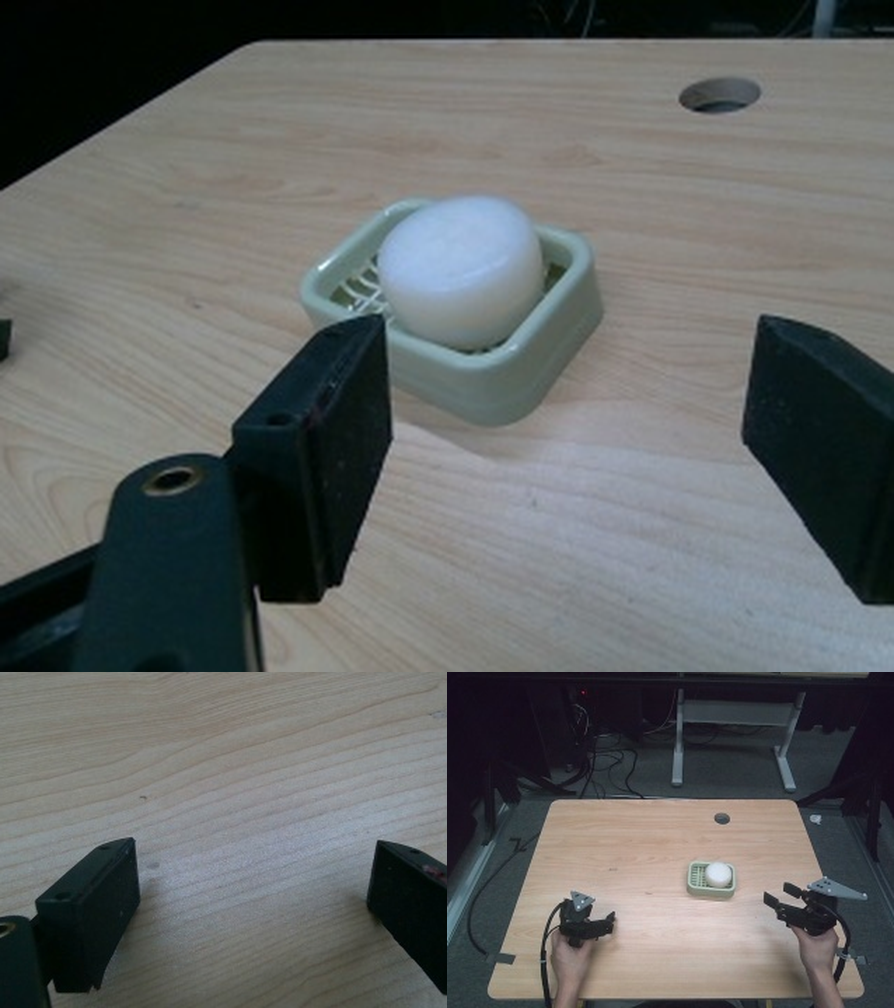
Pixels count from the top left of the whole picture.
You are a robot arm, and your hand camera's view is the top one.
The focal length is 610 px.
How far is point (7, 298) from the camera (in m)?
0.391
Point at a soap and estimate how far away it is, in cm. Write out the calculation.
Position in the image: (462, 272)
Edges: (378, 273), (545, 273)
Size in the image = 545 − 378 = 167 px
True size ≈ 6.6 cm
Depth = focal length × true size ÷ size in the image = 610 × 6.6 ÷ 167 = 24.1 cm
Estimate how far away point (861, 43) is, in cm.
39.5
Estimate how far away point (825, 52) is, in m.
0.397
